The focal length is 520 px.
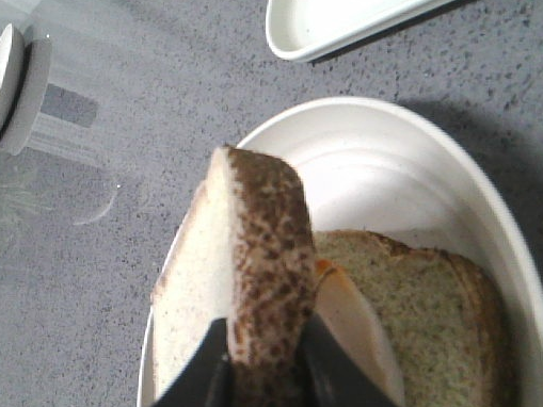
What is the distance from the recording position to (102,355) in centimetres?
33.9

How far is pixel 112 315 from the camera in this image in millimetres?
343

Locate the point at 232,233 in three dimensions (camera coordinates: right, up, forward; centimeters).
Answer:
(-0.7, -0.6, 9.5)

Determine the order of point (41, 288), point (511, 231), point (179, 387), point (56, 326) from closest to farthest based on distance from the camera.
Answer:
point (179, 387), point (511, 231), point (56, 326), point (41, 288)

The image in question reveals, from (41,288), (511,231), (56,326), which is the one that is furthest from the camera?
(41,288)

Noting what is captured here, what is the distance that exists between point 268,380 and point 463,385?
2.60 inches

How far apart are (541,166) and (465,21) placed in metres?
0.064

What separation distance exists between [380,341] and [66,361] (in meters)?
0.307

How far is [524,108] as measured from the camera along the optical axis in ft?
0.528

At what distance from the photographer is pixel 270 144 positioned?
8.76 inches

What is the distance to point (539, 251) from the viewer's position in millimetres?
145

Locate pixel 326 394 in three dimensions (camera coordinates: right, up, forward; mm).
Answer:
(8, -29, 80)

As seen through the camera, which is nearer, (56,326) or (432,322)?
(432,322)

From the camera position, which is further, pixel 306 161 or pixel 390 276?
pixel 306 161

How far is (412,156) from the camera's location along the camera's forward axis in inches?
6.67

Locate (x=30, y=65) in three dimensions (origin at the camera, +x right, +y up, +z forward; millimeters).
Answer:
(-370, 212, 808)

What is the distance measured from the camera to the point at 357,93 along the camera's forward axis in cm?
21.9

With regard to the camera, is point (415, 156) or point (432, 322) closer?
point (432, 322)

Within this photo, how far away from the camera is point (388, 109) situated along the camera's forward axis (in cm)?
16.4

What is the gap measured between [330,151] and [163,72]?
0.220 m

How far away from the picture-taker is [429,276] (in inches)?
5.72

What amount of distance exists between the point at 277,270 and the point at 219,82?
0.793ft

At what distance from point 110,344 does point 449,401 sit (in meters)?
0.254
